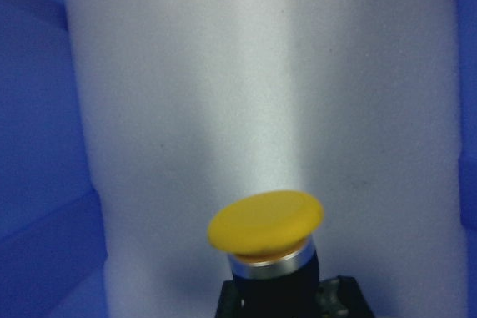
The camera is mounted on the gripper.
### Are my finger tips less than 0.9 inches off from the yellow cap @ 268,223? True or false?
False

